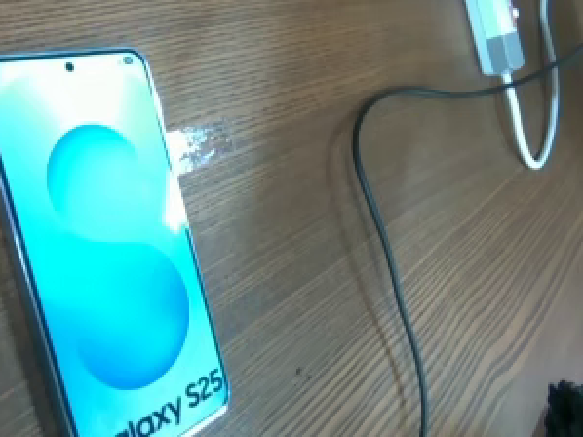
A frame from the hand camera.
Which of the point at x=332, y=320 or the point at x=147, y=172 is the shorter distance from the camera?

point at x=147, y=172

Is the point at x=291, y=408 nearer the camera than the point at x=53, y=348 is? Return a boolean.

false

Distance of the point at x=322, y=186 from camera < 30 in? Return a boolean.

true

What depth would a depth sensor at the camera report for the point at x=57, y=14, in inches? A rough figure will do. Number only.

9

From this vantage point, how far off is the point at x=209, y=8, in inches? A rough figure will do. Number only.

11

dist the point at x=57, y=14 to the point at x=209, y=8, in inches? A rough figure will do. Number only.

3

